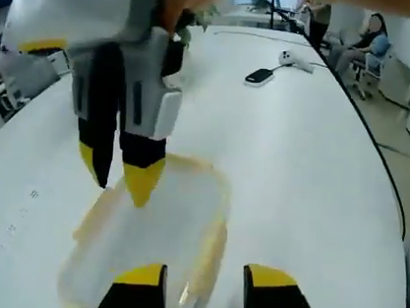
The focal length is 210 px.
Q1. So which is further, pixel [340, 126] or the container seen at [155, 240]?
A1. Pixel [340, 126]

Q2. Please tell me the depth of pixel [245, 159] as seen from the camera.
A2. 313 millimeters

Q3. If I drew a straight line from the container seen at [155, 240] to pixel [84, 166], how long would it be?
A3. 204 millimeters

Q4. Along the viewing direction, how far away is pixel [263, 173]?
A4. 291 millimeters

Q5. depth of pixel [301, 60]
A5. 617 millimeters

